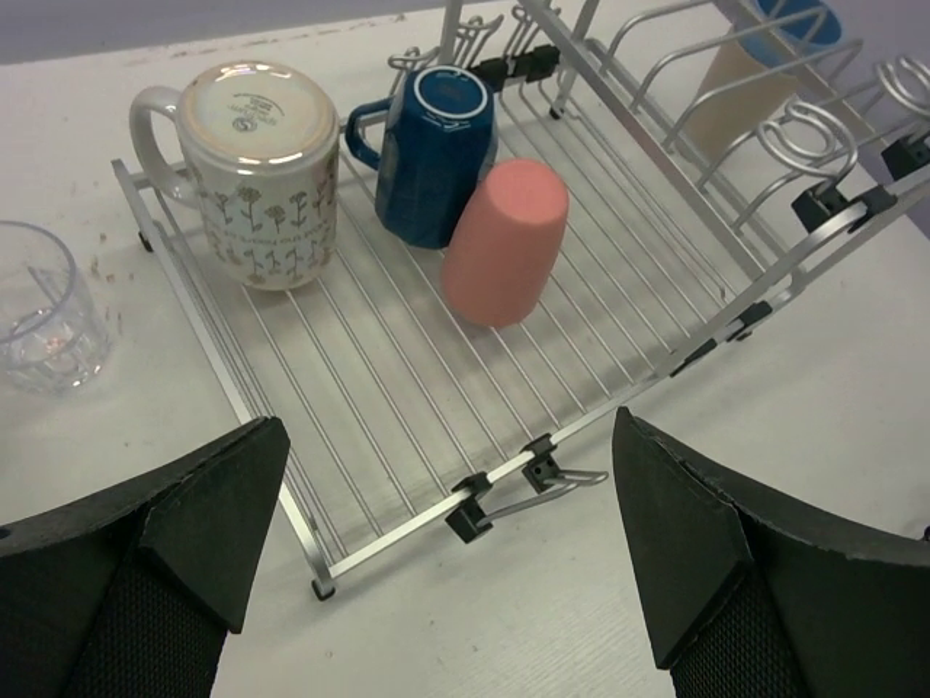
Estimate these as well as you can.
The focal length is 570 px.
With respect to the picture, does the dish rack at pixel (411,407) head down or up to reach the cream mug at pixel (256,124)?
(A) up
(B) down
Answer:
A
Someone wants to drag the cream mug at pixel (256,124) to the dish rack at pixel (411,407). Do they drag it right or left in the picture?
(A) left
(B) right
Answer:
B
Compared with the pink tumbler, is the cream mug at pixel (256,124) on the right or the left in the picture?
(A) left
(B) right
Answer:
A
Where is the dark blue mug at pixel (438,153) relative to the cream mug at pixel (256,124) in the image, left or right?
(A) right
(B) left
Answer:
A
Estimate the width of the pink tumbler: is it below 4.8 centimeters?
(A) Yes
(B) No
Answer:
B
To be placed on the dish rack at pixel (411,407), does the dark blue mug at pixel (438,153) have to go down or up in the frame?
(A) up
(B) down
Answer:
B
